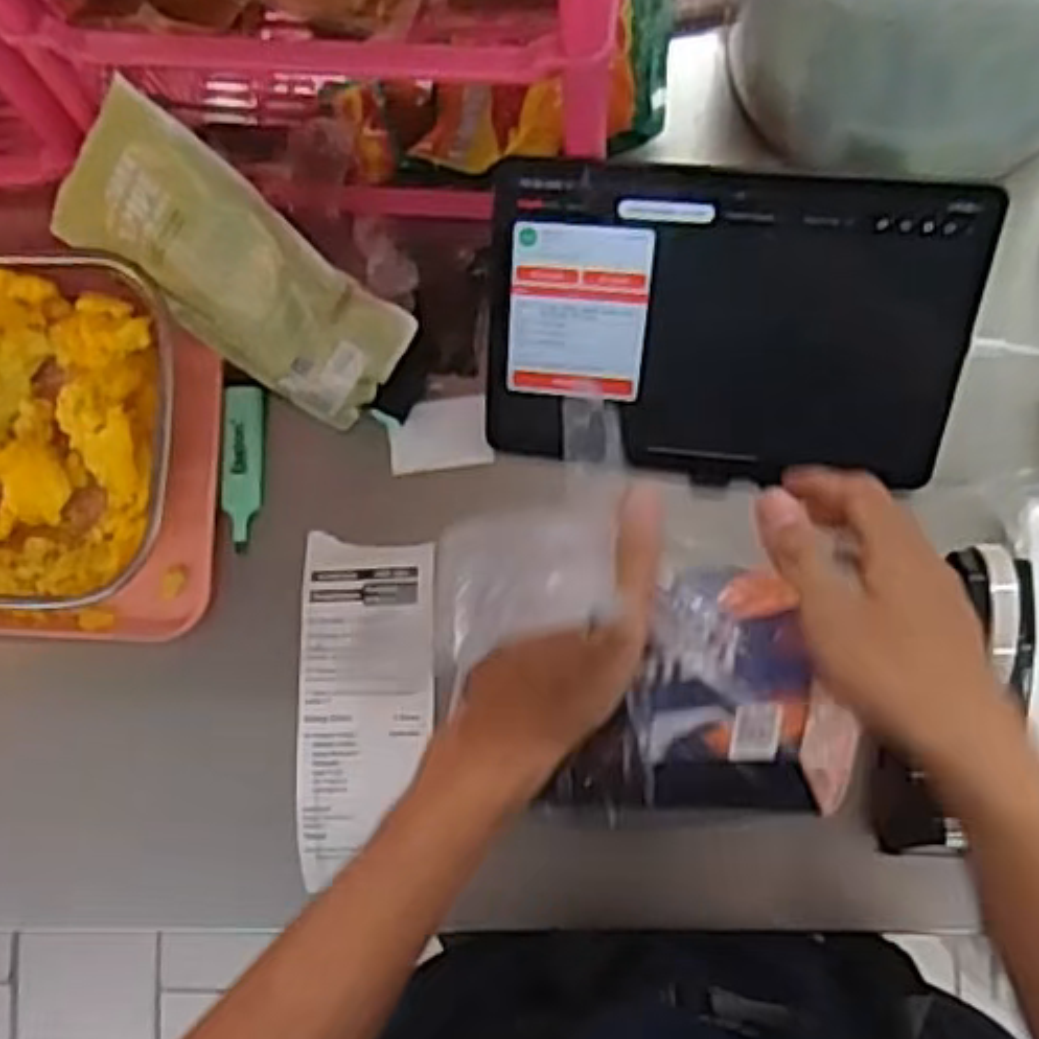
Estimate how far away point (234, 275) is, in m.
0.656
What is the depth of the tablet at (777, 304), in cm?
64.2
